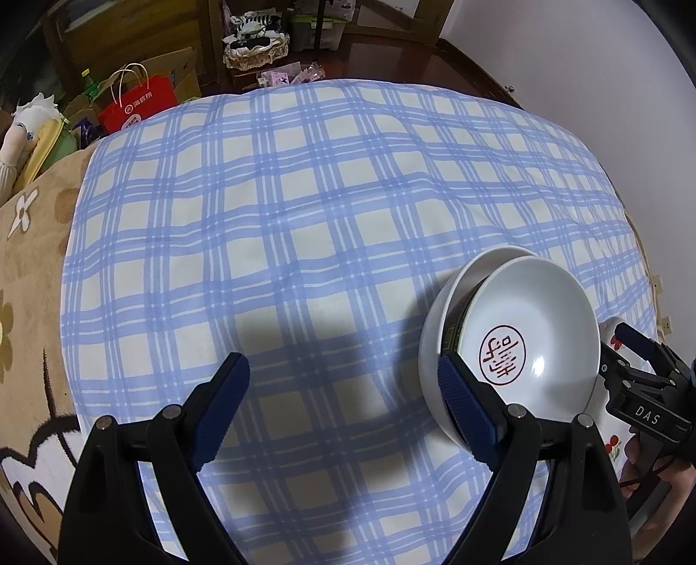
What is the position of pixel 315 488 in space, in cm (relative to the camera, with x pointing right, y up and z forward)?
(-1.9, -13.5, 13.8)

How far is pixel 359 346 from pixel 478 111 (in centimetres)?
34.5

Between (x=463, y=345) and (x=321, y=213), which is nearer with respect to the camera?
(x=463, y=345)

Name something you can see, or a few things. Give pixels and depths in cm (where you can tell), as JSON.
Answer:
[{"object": "brown patterned blanket", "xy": [30, 269]}, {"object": "plain white bowl", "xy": [439, 317], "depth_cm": 12.8}, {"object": "red shopping bag", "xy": [135, 104]}, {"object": "cloth", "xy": [304, 217], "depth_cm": 20.0}]

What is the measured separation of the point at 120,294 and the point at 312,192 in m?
0.17

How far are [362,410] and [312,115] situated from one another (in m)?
0.26

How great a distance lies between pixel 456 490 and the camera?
0.14m

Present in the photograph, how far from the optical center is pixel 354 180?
0.695 ft

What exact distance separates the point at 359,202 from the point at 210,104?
21.5 centimetres

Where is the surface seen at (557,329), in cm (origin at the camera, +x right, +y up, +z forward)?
(15.1, -3.3, 14.4)

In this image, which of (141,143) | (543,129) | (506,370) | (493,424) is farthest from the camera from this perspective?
(543,129)

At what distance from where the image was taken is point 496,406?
0.07 metres

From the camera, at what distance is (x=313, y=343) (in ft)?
0.55

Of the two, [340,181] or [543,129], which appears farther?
[543,129]

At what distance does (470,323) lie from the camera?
150mm

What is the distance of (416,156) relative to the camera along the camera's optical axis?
0.732 feet

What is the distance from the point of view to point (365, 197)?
20.7 cm

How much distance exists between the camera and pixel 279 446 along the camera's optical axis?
0.14 m
